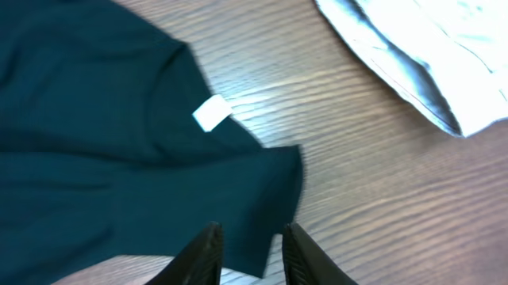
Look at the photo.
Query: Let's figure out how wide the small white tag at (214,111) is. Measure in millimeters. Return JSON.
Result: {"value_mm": 29}
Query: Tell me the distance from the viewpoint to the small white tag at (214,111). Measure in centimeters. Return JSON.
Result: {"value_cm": 29.7}
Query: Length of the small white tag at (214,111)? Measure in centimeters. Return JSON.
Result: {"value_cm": 4.0}
